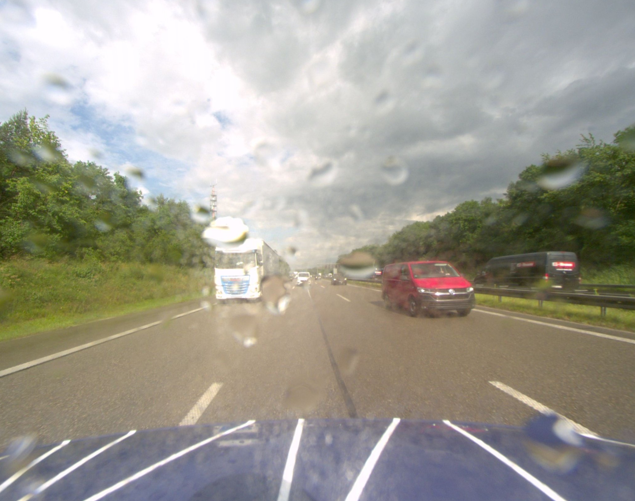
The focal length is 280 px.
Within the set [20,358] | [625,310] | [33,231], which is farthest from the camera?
[33,231]

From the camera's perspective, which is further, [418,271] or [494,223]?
[494,223]

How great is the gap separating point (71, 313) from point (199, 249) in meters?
27.0

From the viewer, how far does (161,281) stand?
79.2ft

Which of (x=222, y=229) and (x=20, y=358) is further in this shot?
(x=222, y=229)

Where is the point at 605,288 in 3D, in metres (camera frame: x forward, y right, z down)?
(12.89, 12.47, 1.71)

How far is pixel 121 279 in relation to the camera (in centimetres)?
1994

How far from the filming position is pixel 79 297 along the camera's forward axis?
13781mm

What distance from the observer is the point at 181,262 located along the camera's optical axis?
35157 millimetres

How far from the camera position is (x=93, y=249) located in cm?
2171

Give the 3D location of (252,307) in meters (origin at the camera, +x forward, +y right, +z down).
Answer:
(15.02, -3.61, 3.18)

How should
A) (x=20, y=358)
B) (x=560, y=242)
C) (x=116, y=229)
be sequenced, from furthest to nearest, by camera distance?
(x=560, y=242), (x=116, y=229), (x=20, y=358)

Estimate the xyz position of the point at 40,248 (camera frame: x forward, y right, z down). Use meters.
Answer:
(16.60, -17.23, -0.08)

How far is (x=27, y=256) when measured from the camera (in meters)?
15.8

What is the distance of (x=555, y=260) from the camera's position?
51.4 ft

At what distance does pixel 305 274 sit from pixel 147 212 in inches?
1010

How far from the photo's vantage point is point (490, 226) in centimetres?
6248

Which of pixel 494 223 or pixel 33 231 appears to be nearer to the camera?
pixel 33 231

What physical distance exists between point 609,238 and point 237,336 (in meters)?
44.1

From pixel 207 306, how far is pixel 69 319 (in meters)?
6.21

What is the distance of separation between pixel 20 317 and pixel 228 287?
8.63 metres

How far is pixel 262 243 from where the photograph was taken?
60.5 ft

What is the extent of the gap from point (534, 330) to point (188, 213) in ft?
166
